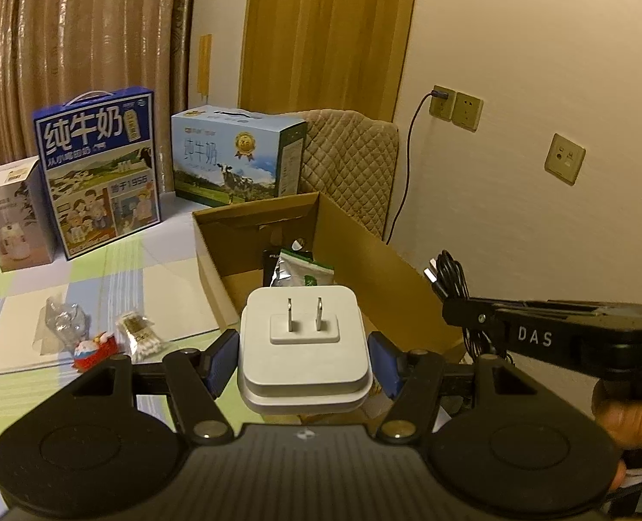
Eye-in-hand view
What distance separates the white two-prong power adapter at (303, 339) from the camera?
13.2 cm
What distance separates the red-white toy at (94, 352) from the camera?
31.7 cm
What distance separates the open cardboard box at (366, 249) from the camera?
45.8 cm
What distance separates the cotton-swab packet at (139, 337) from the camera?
36.5 cm
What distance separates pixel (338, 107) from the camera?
84.3 cm
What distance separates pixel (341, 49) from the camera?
73.7 cm
